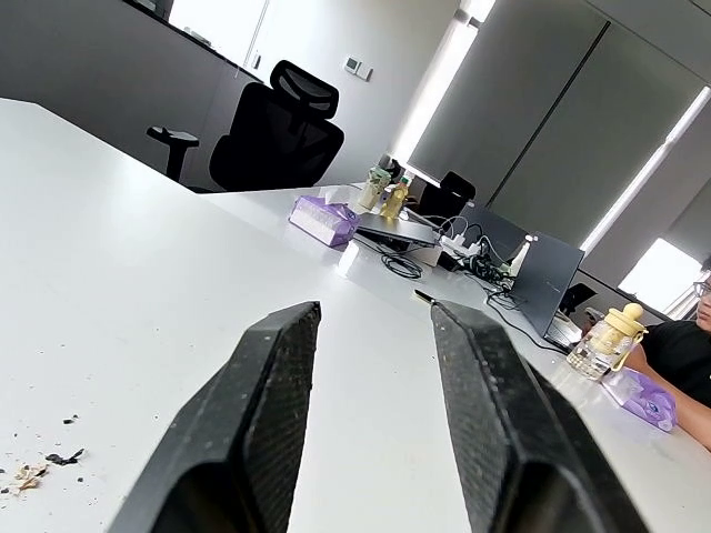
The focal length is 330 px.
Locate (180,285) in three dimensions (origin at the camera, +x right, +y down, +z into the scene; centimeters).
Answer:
(-16.7, -0.2, 30.0)

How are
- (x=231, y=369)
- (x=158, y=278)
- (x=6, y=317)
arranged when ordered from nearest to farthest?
(x=231, y=369) → (x=6, y=317) → (x=158, y=278)

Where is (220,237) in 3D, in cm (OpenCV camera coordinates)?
(-18.6, -6.5, 42.4)

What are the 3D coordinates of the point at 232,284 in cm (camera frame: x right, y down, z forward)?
(-13.8, -0.4, 34.3)

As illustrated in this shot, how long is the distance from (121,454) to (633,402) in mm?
856

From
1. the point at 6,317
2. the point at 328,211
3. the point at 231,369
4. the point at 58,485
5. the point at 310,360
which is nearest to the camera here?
the point at 231,369

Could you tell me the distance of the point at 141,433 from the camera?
0.585ft

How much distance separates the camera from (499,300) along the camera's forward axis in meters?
1.005

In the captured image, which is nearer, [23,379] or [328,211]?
[23,379]

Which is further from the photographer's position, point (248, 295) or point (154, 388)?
point (248, 295)

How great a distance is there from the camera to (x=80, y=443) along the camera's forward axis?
0.525 feet

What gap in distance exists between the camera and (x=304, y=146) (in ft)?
5.306

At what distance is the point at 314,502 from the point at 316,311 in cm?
15.1

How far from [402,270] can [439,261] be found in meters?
0.323

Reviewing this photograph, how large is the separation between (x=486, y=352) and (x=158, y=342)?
0.787 ft

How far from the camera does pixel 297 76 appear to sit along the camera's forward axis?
59.12 inches

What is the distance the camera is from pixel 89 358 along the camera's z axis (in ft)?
0.653

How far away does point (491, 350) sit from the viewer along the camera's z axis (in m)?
0.067

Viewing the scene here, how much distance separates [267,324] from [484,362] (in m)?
0.048

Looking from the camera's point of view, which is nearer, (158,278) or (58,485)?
(58,485)

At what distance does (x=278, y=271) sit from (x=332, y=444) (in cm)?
24.7

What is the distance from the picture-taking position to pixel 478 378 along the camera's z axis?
0.063 m

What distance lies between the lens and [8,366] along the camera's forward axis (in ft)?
0.562
